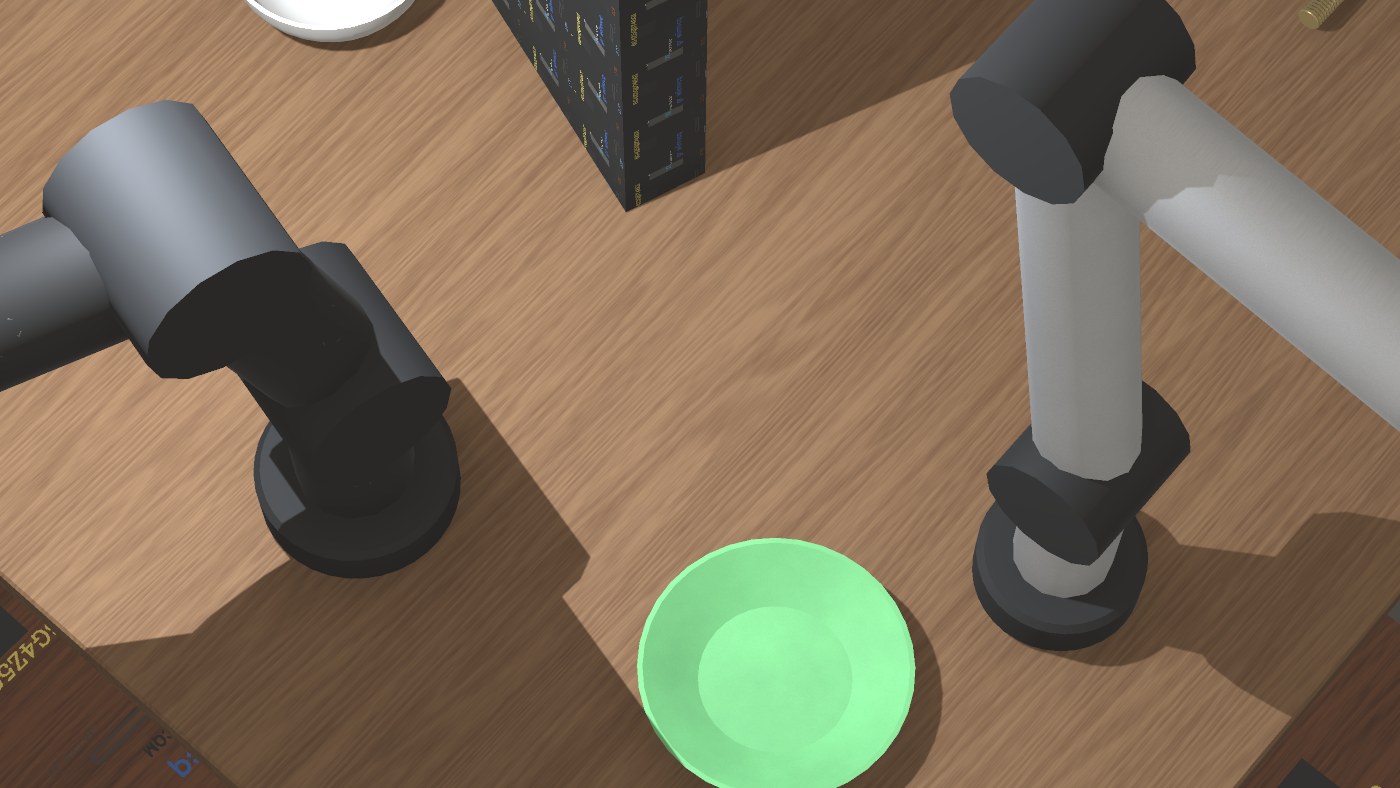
Input: Length of the straight line joining the surface at column 1029, row 438 and the plate located at column 776, row 666?
Output: ~0.23 m
Input: Please report the distance between the lens and the surface at column 619, row 733.
Output: ~1.75 m
Input: Estimate the camera's range to the plate located at column 776, row 666.
Output: ~1.76 m
